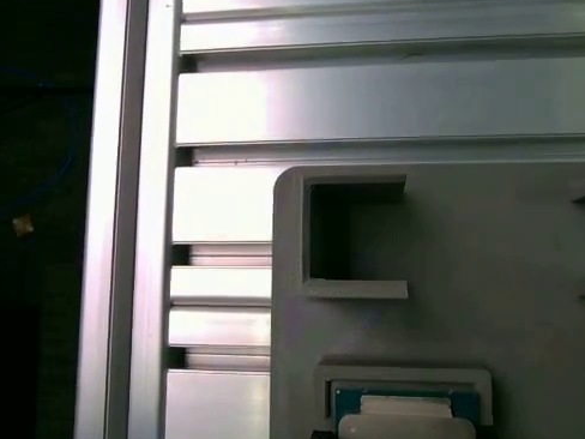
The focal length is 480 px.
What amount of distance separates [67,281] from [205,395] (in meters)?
1.09

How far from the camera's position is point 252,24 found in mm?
190

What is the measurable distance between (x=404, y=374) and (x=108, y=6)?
0.18m

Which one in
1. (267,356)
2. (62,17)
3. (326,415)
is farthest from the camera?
(62,17)

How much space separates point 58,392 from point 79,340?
43.70 inches

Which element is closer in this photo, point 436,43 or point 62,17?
point 436,43

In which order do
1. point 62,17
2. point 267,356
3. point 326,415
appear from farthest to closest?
point 62,17
point 267,356
point 326,415

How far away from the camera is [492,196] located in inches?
6.33

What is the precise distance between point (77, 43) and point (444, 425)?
4.296ft

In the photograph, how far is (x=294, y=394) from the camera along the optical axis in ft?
0.51

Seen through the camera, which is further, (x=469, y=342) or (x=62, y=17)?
(x=62, y=17)

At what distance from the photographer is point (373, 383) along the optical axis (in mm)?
150

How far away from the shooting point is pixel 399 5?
18.3 centimetres

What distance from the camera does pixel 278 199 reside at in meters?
0.17

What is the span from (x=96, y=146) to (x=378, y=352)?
0.13m

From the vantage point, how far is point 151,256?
0.611ft

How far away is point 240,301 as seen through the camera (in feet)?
0.59

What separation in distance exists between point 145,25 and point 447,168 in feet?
0.44

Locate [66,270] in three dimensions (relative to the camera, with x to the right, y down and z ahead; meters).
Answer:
(-0.531, 0.120, 1.152)

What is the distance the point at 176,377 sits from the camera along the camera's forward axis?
18.1 centimetres

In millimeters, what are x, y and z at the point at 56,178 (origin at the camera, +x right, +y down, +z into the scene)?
(-563, -99, 1173)

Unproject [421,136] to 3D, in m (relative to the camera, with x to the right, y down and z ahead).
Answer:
(0.048, -0.031, 0.175)
